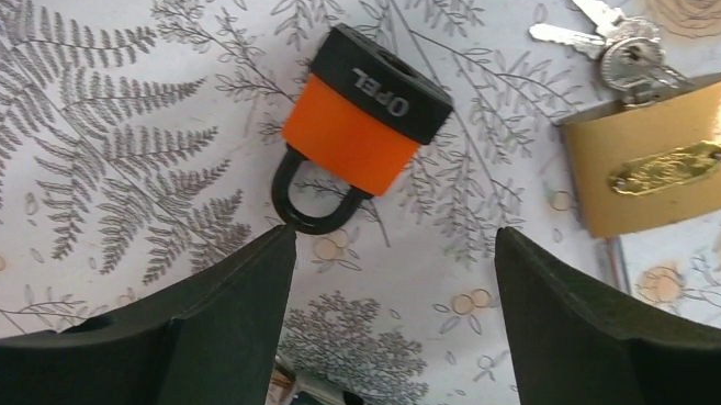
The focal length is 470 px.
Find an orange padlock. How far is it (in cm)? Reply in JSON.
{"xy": [372, 110], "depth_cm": 14.6}
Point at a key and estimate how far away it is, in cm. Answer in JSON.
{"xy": [589, 44], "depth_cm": 16.2}
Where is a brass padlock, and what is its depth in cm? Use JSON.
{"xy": [657, 154], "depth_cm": 15.7}
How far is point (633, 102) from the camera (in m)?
0.159
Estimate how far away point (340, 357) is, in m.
0.206
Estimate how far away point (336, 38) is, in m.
0.142
